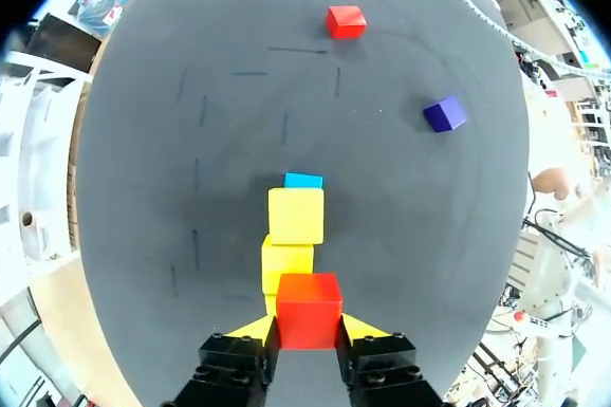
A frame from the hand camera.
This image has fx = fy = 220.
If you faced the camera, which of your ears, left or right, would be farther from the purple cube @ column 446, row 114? Right.
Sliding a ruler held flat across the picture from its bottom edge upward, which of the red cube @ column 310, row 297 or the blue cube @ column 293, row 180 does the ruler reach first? The red cube.
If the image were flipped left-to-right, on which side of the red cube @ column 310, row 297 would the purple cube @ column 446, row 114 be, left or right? Left.
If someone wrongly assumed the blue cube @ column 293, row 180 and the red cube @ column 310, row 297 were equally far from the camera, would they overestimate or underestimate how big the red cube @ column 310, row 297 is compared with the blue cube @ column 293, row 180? Overestimate.
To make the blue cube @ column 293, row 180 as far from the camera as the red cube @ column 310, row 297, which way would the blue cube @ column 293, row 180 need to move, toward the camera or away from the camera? Toward the camera.
